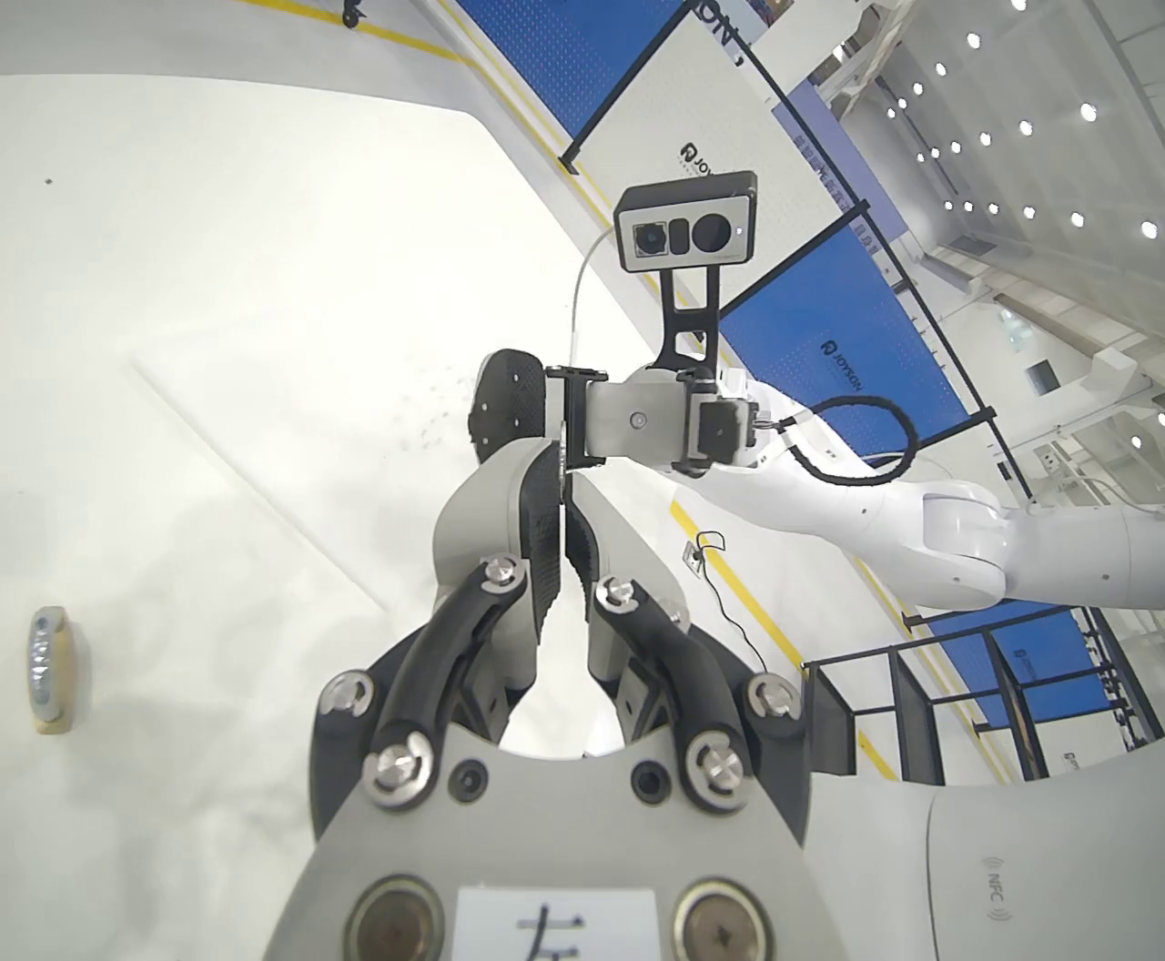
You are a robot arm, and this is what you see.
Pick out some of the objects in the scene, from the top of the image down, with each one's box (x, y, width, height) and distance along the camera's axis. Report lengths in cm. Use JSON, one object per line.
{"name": "blue partition panel", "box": [460, 0, 219, 136], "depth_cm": 246.9}
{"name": "white partition panel", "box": [580, 16, 259, 286], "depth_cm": 241.7}
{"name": "blue partition panel", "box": [722, 230, 245, 225], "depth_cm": 271.5}
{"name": "black metal rack", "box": [803, 606, 362, 179], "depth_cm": 198.2}

